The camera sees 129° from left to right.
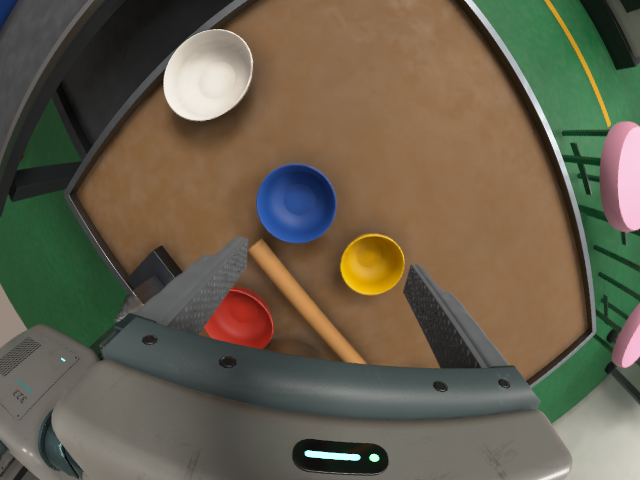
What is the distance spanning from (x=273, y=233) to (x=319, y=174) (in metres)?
0.10

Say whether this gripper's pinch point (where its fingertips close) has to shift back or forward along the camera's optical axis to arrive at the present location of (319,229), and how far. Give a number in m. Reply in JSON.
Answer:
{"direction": "forward", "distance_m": 0.186}

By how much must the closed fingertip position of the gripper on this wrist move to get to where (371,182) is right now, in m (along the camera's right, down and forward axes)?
(0.070, -0.105, 0.202)

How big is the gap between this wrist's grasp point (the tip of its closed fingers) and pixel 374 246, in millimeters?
236

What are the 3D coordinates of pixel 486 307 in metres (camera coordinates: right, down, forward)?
(0.315, 0.128, 0.462)

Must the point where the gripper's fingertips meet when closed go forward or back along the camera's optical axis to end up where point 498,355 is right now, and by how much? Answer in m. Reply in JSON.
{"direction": "back", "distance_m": 0.109}

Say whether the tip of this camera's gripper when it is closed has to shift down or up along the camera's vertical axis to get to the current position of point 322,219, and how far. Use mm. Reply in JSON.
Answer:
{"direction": "up", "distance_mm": 49}

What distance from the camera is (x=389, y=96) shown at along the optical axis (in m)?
0.37

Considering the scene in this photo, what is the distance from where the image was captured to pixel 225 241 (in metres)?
0.44

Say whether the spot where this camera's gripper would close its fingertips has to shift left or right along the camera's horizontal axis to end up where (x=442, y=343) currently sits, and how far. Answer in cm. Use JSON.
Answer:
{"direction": "right", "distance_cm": 5.6}

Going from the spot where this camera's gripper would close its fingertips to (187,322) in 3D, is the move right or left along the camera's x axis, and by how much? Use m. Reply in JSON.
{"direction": "left", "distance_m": 0.063}

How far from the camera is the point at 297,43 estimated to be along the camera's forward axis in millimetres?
352

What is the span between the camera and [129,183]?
16.56 inches

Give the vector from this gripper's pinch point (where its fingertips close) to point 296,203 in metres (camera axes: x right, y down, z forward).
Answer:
(-0.041, -0.073, 0.208)

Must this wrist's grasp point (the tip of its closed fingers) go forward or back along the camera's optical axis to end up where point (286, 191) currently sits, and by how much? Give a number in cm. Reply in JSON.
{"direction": "forward", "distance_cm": 20.3}

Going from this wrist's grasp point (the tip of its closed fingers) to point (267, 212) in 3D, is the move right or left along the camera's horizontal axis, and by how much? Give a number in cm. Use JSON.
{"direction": "left", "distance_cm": 8.1}

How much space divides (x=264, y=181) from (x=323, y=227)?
0.10m

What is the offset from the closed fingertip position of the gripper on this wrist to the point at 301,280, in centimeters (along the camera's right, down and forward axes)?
(-3.6, 4.6, 25.0)

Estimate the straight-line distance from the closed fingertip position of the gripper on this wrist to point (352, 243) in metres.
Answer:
0.18

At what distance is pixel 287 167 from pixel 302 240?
3.97 inches
